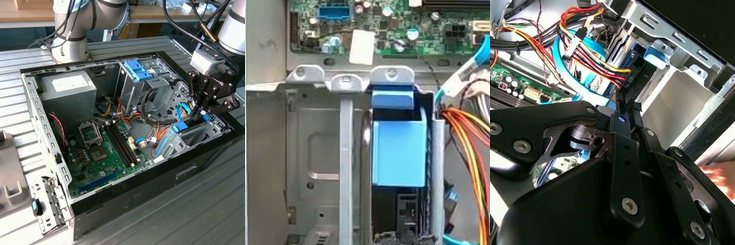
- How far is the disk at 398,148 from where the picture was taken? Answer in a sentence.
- The disk at 398,148 has a depth from the camera of 17.2 cm.
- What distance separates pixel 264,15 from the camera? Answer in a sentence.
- The distance from the camera to pixel 264,15 is 26.6 cm.
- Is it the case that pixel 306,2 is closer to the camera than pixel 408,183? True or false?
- false
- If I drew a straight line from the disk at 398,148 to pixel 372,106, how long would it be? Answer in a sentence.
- Between the disk at 398,148 and pixel 372,106, the distance is 2.0 cm.
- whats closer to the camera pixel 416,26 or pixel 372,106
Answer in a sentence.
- Comparing pixel 416,26 with pixel 372,106, the nearer to the camera is pixel 372,106.
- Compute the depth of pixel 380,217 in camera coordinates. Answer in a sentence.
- By my estimate, pixel 380,217 is 18.0 cm from the camera.
